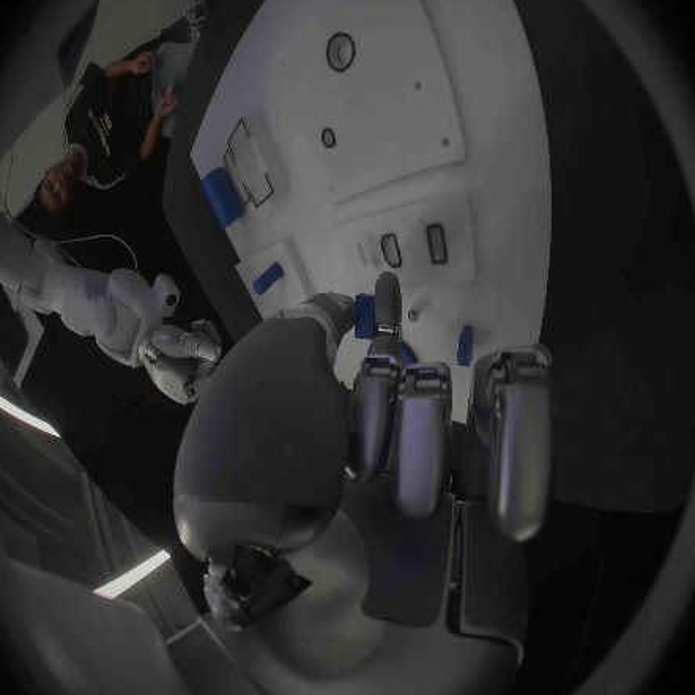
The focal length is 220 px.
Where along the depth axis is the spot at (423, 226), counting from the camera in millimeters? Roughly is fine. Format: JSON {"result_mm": 133}
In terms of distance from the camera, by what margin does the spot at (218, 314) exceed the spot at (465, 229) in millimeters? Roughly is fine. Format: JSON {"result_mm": 472}
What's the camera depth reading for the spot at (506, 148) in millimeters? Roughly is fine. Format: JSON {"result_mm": 81}
